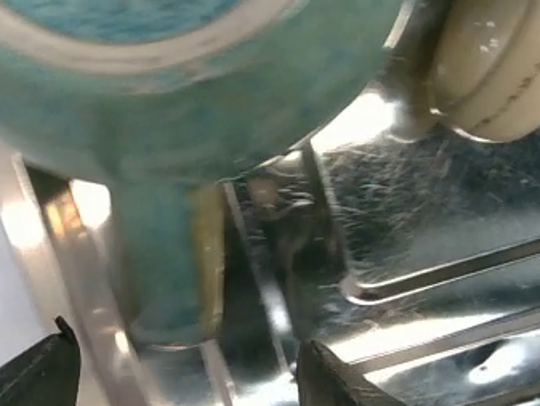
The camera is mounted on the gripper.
[request] Which of the spot at pixel (455, 361) or the spot at pixel (164, 252) is the shorter distance from the camera?
[reply] The spot at pixel (164, 252)
[request] What's the z-distance of the spot at pixel (172, 392) from the camera (centimeters)?
[reply] 18.5 centimeters
[request] Determine the distance from the spot at pixel (459, 278) to the spot at pixel (286, 296). Report lengths in centimeters.
[reply] 5.1 centimeters
[request] How much distance lies between the spot at pixel (414, 93) and the spot at pixel (324, 15), point to point (centimeters)?
[reply] 9.2 centimeters
[request] Measured from the camera, is the spot at pixel (286, 296) farther than the spot at pixel (324, 15)? Reply YES or NO.
[reply] YES
[request] Camera distance of the spot at pixel (459, 278) (centimeters)?
[reply] 18.9 centimeters
[request] 40 centimeters — is the spot at pixel (414, 93) closer than that to the camera? Reply YES or NO.
[reply] YES
